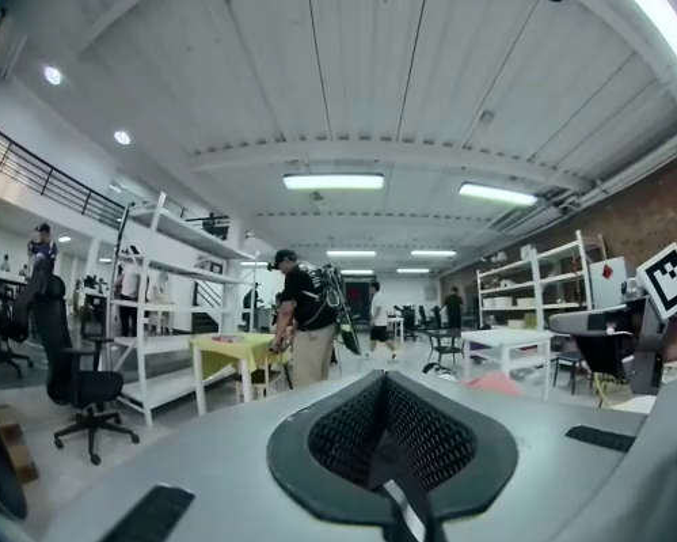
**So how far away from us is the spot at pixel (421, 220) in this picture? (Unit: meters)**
3.910 m

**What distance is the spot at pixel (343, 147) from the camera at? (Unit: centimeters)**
212.9 cm

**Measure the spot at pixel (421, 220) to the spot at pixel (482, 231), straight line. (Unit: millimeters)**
1656 mm

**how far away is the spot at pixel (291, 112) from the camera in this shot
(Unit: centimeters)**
179.6 cm

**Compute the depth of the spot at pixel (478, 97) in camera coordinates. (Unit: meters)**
1.265 m

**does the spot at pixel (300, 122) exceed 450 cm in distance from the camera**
no

